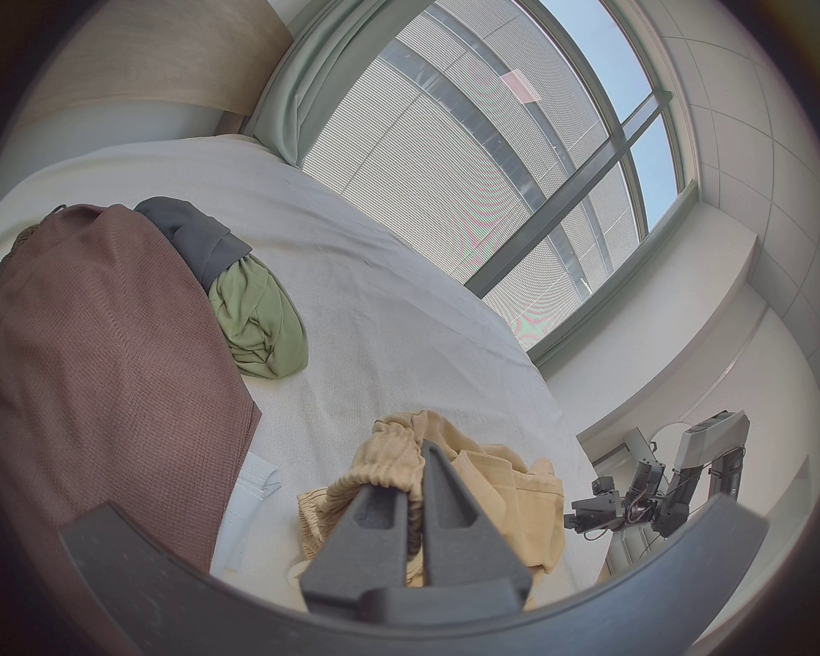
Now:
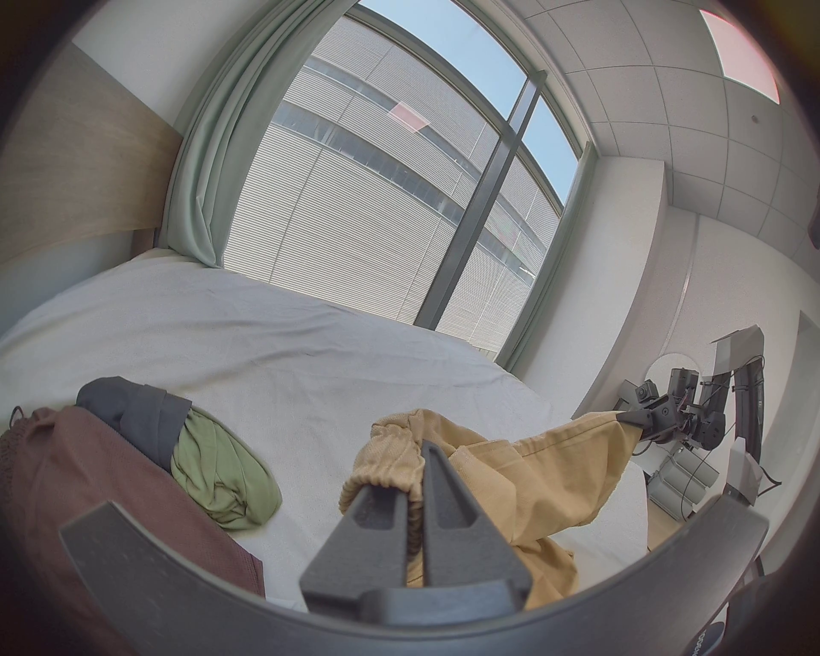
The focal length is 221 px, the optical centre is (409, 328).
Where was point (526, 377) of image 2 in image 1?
[549, 380]
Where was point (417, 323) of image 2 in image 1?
[466, 286]
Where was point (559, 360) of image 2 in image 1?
[585, 379]
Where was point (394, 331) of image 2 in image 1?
[445, 282]
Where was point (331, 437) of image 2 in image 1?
[369, 334]
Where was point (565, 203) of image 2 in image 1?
[651, 230]
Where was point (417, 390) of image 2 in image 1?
[454, 336]
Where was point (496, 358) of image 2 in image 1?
[528, 350]
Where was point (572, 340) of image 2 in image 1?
[606, 366]
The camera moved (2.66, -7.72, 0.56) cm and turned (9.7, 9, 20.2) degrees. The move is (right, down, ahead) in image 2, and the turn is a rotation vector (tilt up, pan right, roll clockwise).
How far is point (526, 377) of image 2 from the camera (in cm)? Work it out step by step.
Same point in image 1: (549, 380)
Lens distortion: too large to triangulate
Depth ~ 197.4 cm
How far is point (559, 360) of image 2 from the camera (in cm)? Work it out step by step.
Same point in image 1: (585, 379)
Lens distortion: too large to triangulate
Depth ~ 177.7 cm
